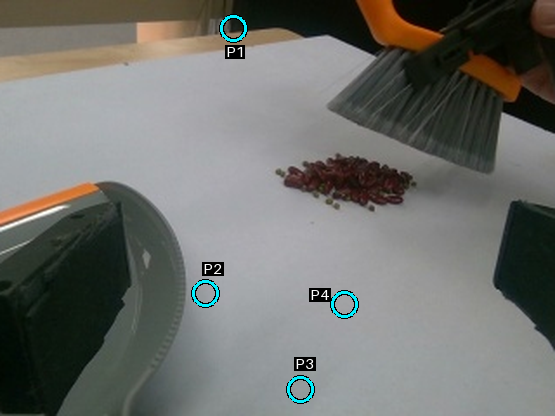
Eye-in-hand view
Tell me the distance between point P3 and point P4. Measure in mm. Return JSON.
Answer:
{"answer_mm": 60}
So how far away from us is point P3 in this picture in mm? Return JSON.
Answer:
{"answer_mm": 174}
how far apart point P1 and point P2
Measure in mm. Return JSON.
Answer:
{"answer_mm": 1613}
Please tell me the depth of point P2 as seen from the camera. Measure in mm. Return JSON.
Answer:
{"answer_mm": 204}
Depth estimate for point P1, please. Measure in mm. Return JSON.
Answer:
{"answer_mm": 1592}
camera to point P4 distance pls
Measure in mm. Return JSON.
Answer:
{"answer_mm": 219}
